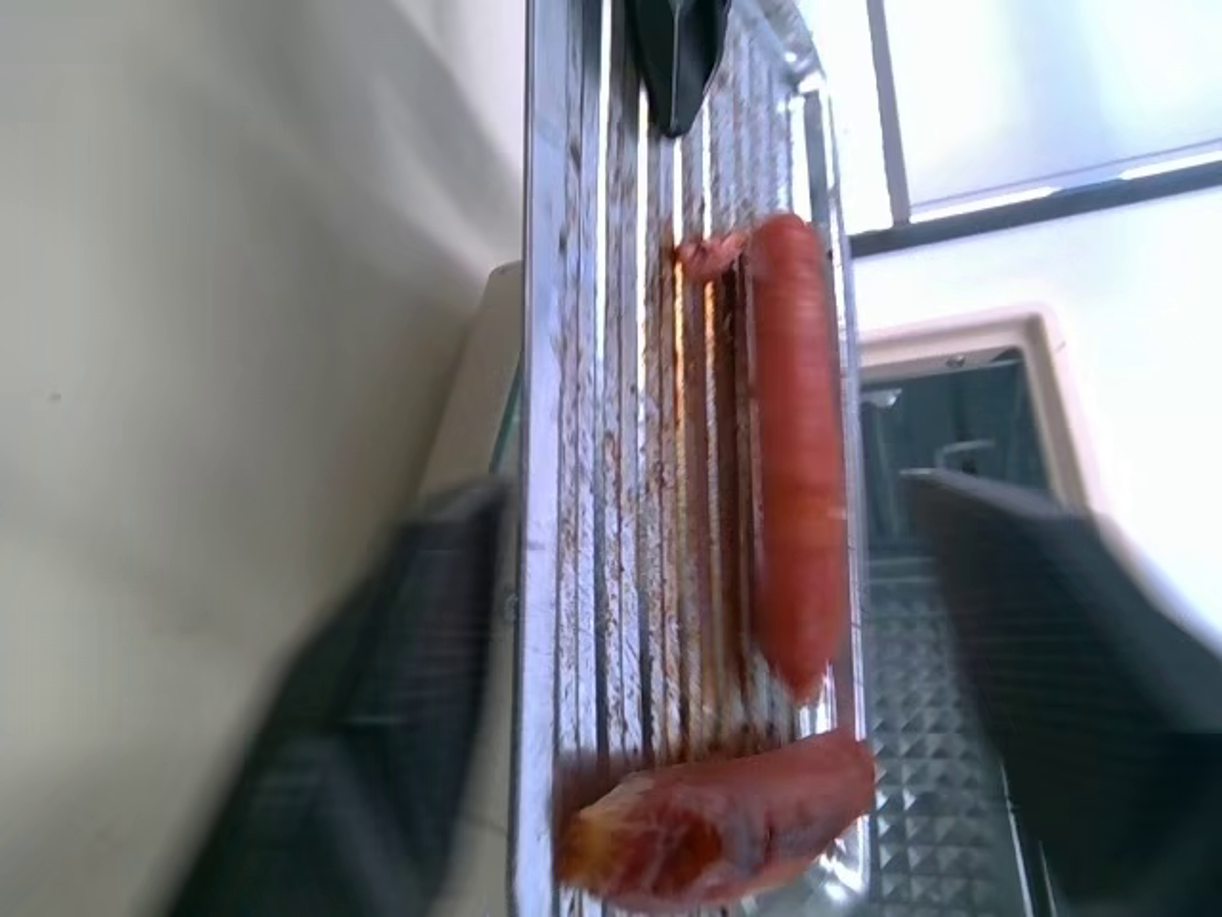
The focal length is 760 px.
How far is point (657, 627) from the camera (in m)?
0.145
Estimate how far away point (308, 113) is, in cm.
20.8
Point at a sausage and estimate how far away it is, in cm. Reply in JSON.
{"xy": [795, 459], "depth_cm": 16.5}
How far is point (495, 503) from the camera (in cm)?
9.5
